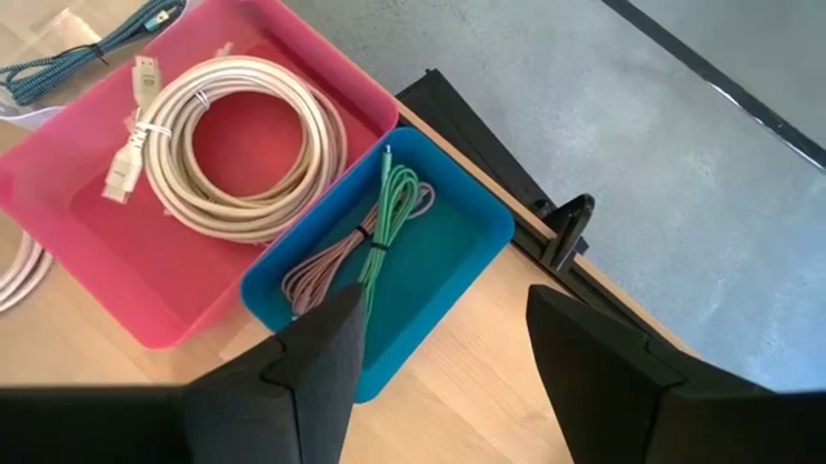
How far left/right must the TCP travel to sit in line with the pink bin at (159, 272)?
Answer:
22.6 cm to the left, more or less.
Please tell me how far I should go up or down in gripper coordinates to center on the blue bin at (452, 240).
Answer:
The gripper should go 8.6 cm down.
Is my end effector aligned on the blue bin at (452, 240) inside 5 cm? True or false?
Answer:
False.
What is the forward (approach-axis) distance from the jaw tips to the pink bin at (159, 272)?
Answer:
22.3 cm in the pointing direction.
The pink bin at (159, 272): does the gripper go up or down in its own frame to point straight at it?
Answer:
Shift down.
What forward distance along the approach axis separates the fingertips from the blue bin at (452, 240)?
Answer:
Around 26.0 cm to go.
